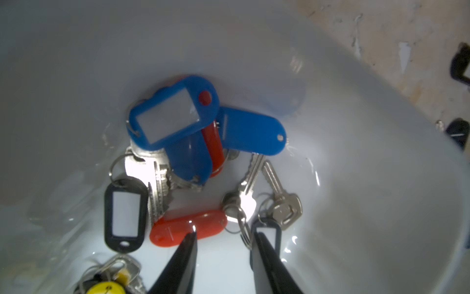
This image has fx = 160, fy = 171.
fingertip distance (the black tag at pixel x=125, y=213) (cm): 6
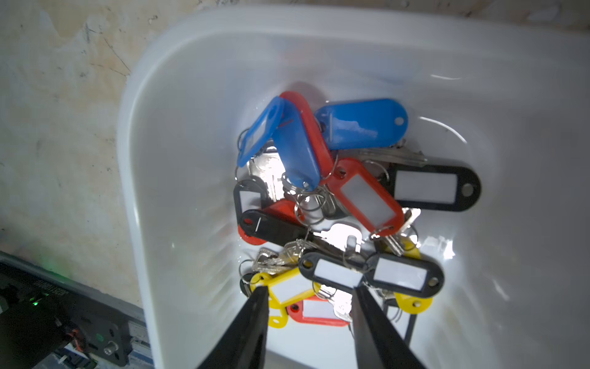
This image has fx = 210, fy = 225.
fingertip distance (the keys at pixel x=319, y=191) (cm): 5
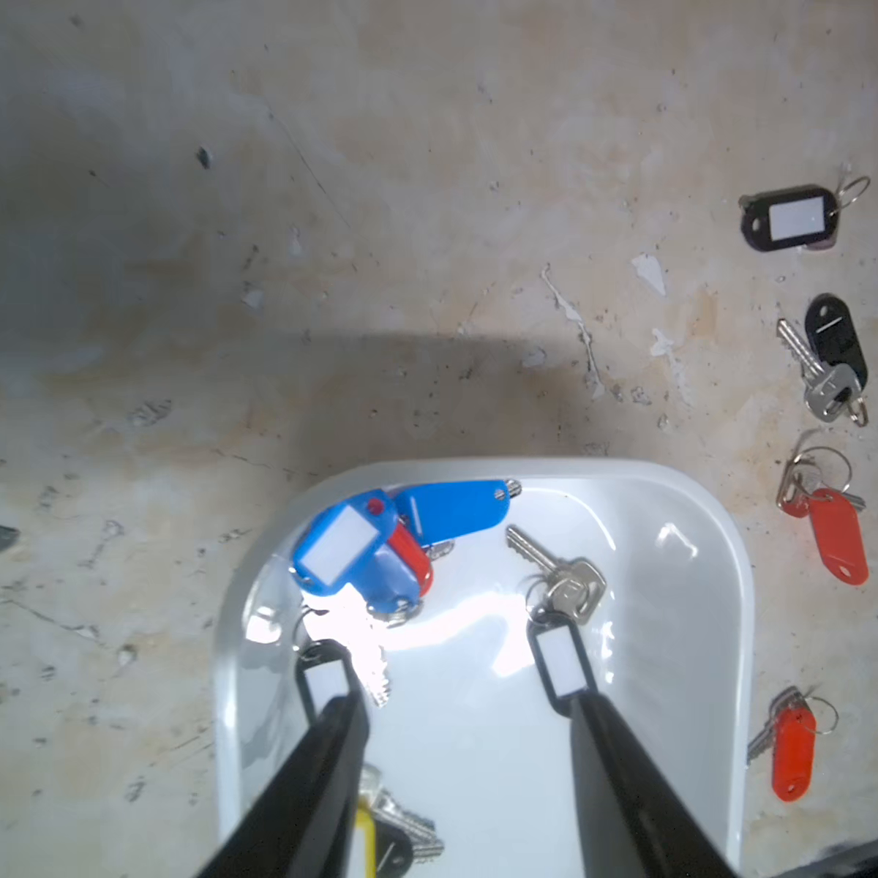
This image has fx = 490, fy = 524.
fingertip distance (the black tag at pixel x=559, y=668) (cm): 13
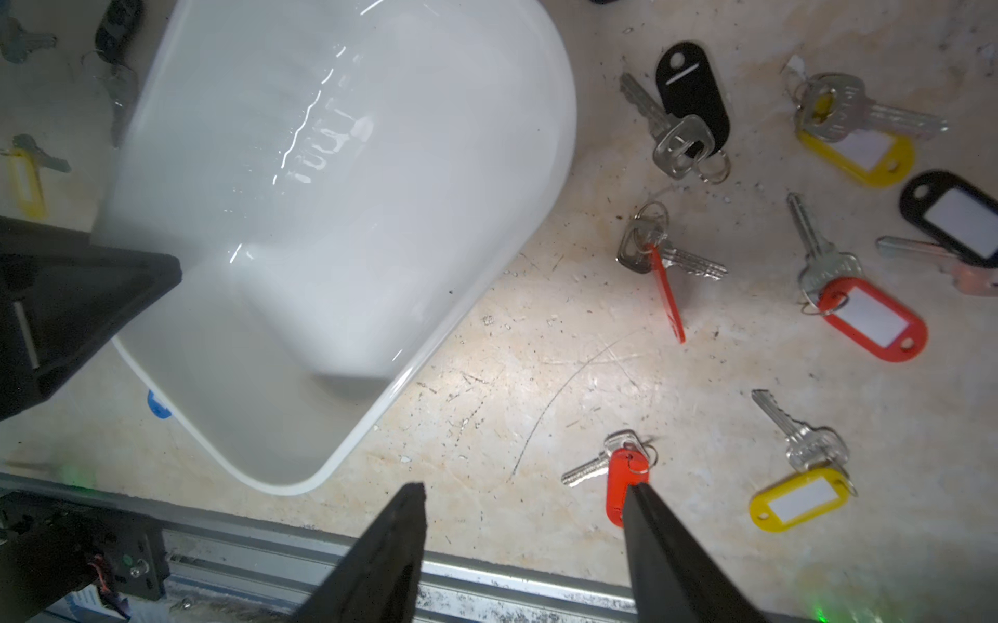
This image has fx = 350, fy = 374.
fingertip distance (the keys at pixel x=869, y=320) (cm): 18
